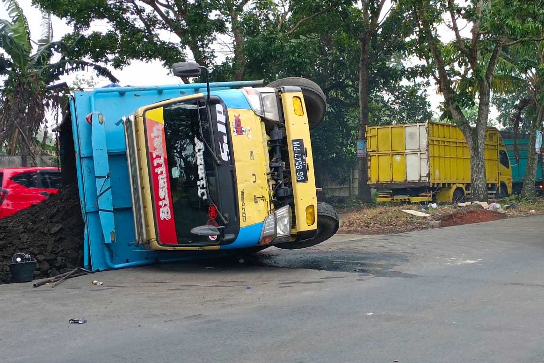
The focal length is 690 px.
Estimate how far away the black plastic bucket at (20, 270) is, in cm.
850.0
